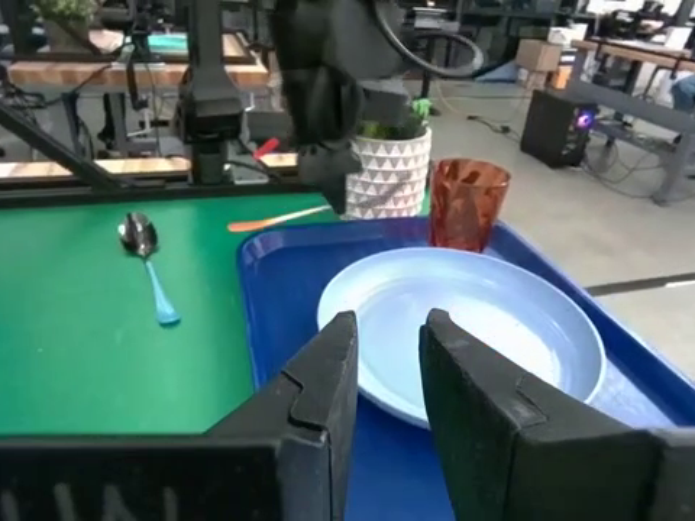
Operator: Given point (369, 319) and point (73, 417), return the one closer to the camera.
a. point (73, 417)
b. point (369, 319)
Robot: a. point (73, 417)
Operator: What distance is point (675, 265) from the camera at?
a. 2406mm
b. 1096mm
Robot: a. 2406mm
Operator: Which is the closer of the two, point (665, 256) or point (65, 151)?
a. point (65, 151)
b. point (665, 256)
Robot: a. point (65, 151)
Operator: From the camera, how far is point (28, 365)?
a. 392mm
b. 735mm
Robot: a. 392mm
Operator: What's the distance from my viewpoint to point (87, 384)?
a. 128mm
b. 220mm
c. 377mm
d. 647mm
Robot: c. 377mm
Operator: I'd like to know the distance between point (73, 417) and point (675, 265).
a. 1115mm
b. 1769mm
c. 702mm
d. 2807mm
Robot: d. 2807mm
